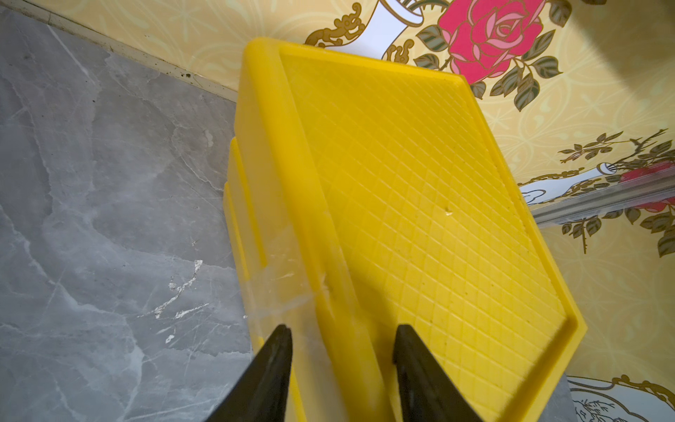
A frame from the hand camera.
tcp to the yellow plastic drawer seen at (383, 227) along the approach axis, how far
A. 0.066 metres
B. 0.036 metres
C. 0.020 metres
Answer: B
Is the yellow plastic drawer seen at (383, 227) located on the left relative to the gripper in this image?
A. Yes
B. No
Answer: B
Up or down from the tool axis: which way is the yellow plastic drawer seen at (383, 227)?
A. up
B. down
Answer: A
